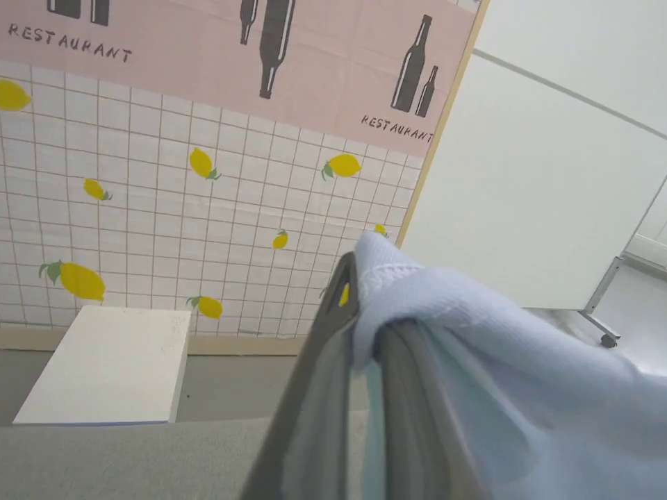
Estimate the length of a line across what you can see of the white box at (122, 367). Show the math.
Real size ≈ 23.7 cm
Opposite edges: (46, 363), (184, 371)
Size in the image = √((184 − 46)² + (371 − 363)²) = 138 px
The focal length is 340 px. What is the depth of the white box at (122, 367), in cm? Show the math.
Distance = focal length × real size ÷ size in the image = 340 × 23.7 ÷ 138 = 58.4 cm
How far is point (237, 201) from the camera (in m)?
0.716
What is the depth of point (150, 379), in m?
0.618
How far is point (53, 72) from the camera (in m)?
0.530
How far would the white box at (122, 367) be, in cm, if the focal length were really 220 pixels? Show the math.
Distance = focal length × real size ÷ size in the image = 220 × 23.7 ÷ 138 = 37.8 cm
